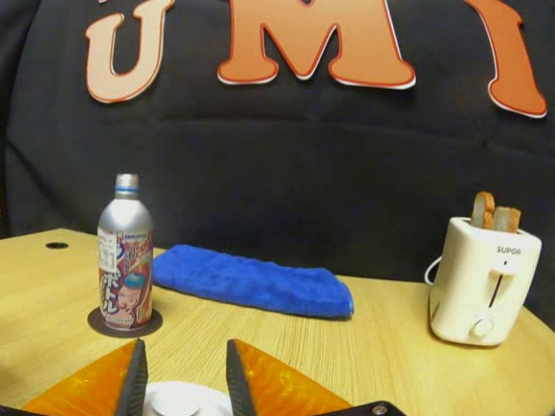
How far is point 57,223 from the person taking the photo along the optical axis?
25.75 inches

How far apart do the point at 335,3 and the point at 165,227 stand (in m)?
0.608

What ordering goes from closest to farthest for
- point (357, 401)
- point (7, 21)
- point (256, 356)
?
point (256, 356) < point (357, 401) < point (7, 21)

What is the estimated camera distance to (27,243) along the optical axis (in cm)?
51.2

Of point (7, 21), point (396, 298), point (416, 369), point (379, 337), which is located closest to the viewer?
point (416, 369)

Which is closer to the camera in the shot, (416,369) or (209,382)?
(209,382)

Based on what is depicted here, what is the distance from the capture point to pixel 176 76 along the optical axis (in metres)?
0.538

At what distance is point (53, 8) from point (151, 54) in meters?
0.591

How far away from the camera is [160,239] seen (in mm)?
607

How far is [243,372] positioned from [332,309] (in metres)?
0.305

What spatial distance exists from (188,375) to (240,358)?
6.51 inches

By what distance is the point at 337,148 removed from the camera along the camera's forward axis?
0.492 m

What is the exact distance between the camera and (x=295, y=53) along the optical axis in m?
0.469

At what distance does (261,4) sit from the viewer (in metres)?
0.462

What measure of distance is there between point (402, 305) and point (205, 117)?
503 millimetres

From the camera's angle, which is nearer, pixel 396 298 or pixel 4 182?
pixel 396 298

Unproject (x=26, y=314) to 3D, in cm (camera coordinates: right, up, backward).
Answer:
(-29.3, -15.3, -25.6)

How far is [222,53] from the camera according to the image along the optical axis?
0.507m

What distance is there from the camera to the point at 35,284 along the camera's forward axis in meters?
0.338

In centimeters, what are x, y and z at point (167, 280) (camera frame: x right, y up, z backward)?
(-16.2, -12.8, -43.1)

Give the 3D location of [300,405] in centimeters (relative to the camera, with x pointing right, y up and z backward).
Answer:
(1.4, -7.3, -8.2)

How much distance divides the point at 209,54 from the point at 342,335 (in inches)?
22.57

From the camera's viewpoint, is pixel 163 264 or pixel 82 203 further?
pixel 82 203
